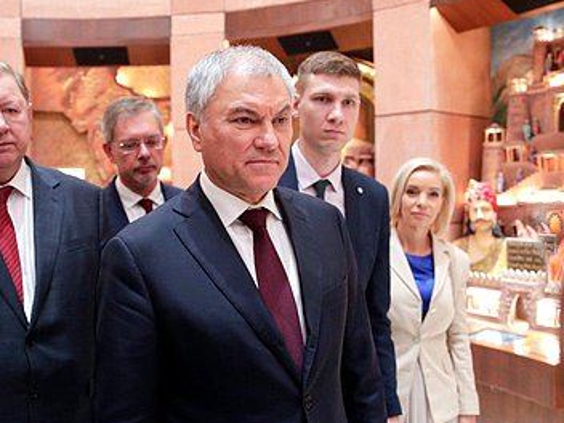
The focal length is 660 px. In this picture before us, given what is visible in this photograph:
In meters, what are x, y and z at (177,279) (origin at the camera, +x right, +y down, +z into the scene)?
(-0.25, 0.16, 1.53)

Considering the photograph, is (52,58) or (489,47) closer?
(489,47)

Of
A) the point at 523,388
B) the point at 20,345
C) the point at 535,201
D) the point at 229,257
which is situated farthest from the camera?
the point at 535,201

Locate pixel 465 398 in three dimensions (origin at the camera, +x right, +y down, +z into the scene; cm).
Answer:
(86, 88, 311)

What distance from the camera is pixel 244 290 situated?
1.55 m

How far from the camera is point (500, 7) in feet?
19.3

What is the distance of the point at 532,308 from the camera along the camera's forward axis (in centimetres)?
478

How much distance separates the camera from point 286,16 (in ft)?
23.1

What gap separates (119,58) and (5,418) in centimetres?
649

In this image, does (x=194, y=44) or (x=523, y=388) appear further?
(x=194, y=44)

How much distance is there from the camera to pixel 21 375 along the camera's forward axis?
79.3 inches

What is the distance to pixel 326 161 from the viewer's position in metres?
2.61

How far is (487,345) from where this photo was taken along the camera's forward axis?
4424 millimetres

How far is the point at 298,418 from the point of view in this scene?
156 centimetres

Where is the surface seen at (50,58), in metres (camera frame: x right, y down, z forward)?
(-2.80, -1.85, 7.85)

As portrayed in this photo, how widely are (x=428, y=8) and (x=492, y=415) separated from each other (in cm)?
365

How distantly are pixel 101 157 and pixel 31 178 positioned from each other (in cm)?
803

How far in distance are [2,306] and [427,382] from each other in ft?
6.11

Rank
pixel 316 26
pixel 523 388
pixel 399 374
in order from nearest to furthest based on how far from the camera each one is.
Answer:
pixel 399 374 < pixel 523 388 < pixel 316 26

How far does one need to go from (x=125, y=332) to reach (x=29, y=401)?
747mm

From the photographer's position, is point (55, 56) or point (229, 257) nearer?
point (229, 257)

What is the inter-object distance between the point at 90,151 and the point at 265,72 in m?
9.01

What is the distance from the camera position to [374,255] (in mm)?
2514
